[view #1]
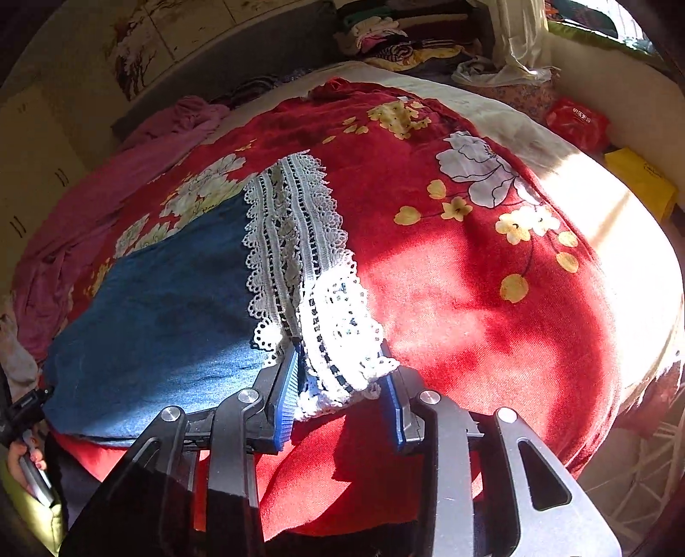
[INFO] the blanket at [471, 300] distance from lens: 11.6 centimetres
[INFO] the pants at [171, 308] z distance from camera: 18.0 centimetres
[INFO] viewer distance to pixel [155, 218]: 36.4 centimetres
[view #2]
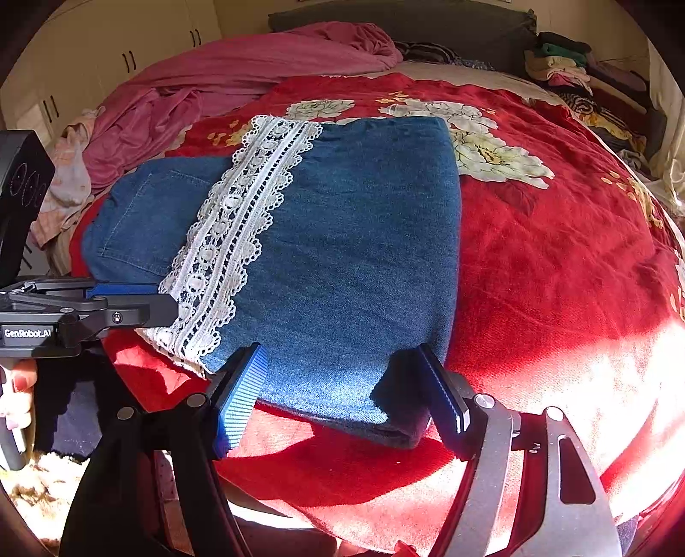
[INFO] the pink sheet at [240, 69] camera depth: 53.0 centimetres
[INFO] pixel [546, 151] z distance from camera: 23.3 centimetres
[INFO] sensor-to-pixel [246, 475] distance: 10.0 centimetres
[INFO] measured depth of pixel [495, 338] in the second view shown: 10.5 centimetres
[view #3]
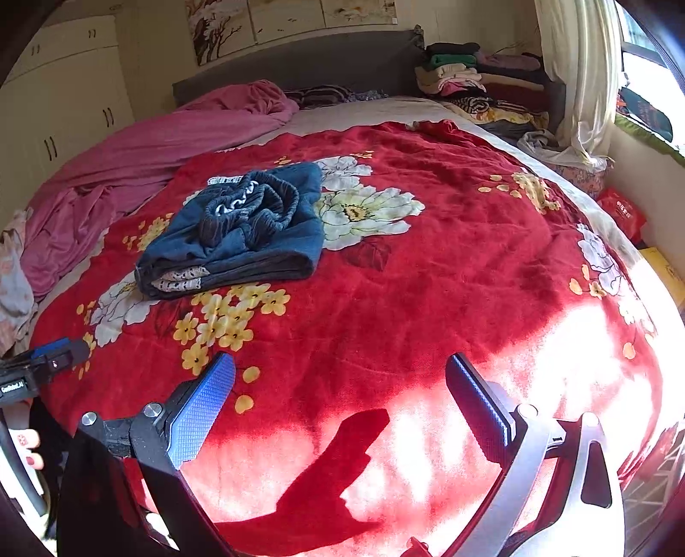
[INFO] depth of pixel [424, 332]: 16.0 centimetres
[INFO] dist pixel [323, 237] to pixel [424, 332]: 12.5 centimetres
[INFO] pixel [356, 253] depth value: 21.9 centimetres
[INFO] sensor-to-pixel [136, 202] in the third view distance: 58.1 centimetres
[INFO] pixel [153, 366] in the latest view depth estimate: 17.2 centimetres
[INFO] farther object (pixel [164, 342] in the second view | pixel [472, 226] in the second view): Pixel [472, 226] in the second view
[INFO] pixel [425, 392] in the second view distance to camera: 9.3 centimetres
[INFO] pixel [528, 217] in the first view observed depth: 12.8 centimetres
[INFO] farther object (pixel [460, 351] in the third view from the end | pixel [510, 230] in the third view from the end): Pixel [510, 230] in the third view from the end
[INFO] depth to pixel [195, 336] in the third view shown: 18.7 centimetres
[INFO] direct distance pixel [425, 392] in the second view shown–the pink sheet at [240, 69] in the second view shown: 84.9 centimetres
